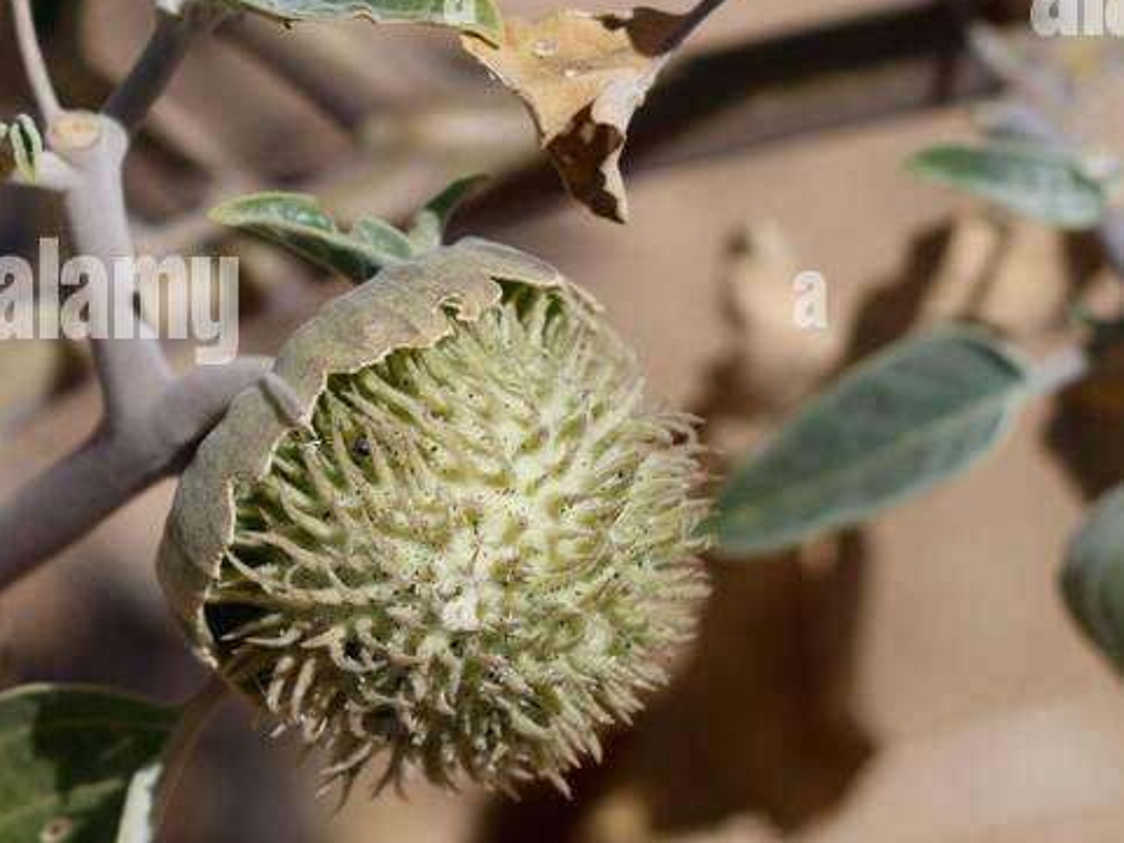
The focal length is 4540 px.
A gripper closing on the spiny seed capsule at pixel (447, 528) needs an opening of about 0.032 m.
